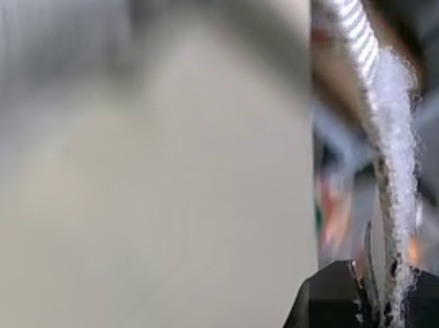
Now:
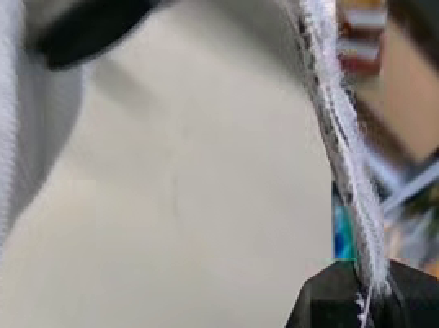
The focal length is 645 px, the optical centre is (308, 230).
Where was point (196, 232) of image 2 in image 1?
[216, 252]
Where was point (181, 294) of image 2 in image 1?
[210, 311]
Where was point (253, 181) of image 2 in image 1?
[257, 198]
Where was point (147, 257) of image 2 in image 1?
[181, 280]
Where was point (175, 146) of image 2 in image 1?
[193, 172]
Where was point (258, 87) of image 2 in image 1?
[254, 103]
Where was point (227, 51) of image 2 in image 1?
[226, 70]
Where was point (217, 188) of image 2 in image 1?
[229, 208]
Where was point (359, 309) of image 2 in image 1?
on the gripper
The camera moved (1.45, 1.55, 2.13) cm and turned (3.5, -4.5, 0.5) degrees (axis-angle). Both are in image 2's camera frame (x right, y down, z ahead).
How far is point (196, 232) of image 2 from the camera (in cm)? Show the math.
Same point in image 1: (216, 252)
Lens distortion: small
Without the rotation = (216, 252) rotated by (-3.5, 4.5, -0.5) degrees = (267, 292)
Shift in x = 267 - 196 = 71 px
Pixels from centre = 267 - 308 = -41 px
Depth = (focal length * move right - pixels from centre * move ahead) / shift = (645 * 1.45 - (-41) * 2.13) / 71 = (935.25 - (-87.33)) / 71 = 1022.58 / 71 = 14.4 cm
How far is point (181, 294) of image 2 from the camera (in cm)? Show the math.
Same point in image 1: (210, 311)
Lens distortion: small
Without the rotation = (210, 311) rotated by (-3.5, 4.5, -0.5) degrees = (262, 351)
Shift in x = 262 - 181 = 81 px
Pixels from centre = 262 - 308 = -46 px
Depth = (focal length * move right - pixels from centre * move ahead) / shift = (645 * 1.45 - (-46) * 2.13) / 81 = (935.25 - (-97.98)) / 81 = 1033.23 / 81 = 12.8 cm
